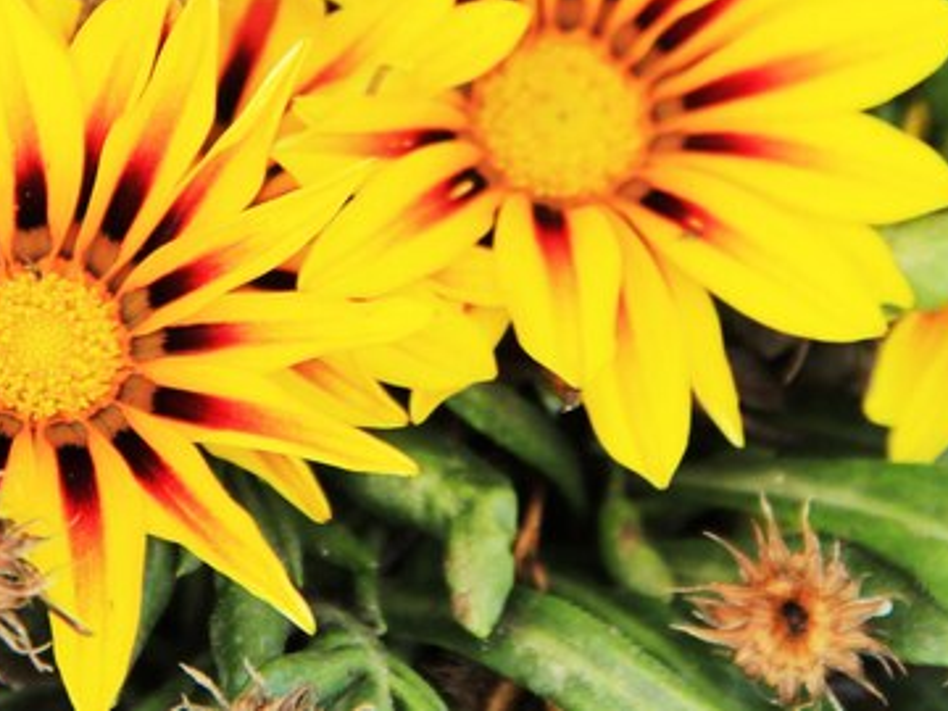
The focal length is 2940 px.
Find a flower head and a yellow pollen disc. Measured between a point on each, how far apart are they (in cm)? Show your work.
Flower head: at (612, 67), depth ~ 31.5 cm
Yellow pollen disc: at (562, 119), depth ~ 31.0 cm
Offset across the image ~ 0.8 cm
Depth offset = 31.5 - 31.0 = 0.5 cm
Straight-line distance = sqrt(offset across the image**2 + depth offset**2) = sqrt(0.8**2 + 0.5**2) = 0.9 cm
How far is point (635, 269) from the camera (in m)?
0.299
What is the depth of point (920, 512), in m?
0.317
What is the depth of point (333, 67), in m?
0.294
